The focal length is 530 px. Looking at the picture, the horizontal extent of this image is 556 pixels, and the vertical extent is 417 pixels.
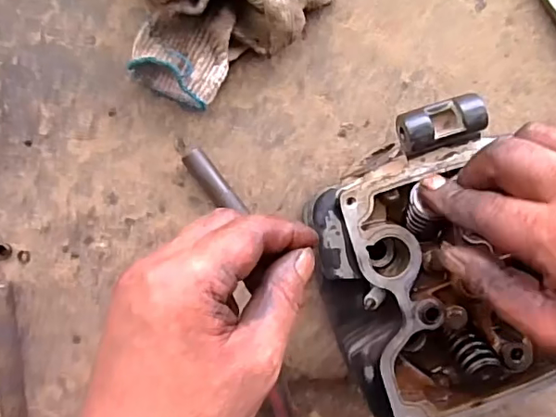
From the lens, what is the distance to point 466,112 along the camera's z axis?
301 mm

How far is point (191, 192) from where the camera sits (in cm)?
39.5

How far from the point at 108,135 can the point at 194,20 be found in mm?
105

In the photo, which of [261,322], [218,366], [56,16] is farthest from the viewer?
[56,16]

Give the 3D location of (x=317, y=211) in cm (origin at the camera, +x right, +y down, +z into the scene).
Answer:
(2.4, 0.2, 33.1)

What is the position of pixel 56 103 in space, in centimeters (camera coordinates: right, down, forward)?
(-16.1, -7.7, 38.9)

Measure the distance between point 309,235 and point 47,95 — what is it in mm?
239

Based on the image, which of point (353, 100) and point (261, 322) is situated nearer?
point (261, 322)

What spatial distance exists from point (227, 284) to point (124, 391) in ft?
0.19

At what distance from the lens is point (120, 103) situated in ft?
1.28

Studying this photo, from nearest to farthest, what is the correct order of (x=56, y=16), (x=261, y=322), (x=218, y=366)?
1. (x=218, y=366)
2. (x=261, y=322)
3. (x=56, y=16)

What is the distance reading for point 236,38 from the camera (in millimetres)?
379

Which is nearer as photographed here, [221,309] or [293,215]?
[221,309]

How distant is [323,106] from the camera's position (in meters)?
0.40

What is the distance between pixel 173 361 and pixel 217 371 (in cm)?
1.8

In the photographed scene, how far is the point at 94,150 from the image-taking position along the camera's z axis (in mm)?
392

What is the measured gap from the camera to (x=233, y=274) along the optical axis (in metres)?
0.23

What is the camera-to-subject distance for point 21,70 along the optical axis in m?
0.39

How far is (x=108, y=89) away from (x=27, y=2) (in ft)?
0.28

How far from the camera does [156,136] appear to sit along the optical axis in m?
0.39

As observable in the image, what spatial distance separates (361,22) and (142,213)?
21.8 centimetres

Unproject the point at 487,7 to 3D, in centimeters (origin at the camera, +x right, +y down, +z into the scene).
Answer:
(16.3, -15.6, 40.3)

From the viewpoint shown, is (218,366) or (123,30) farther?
(123,30)
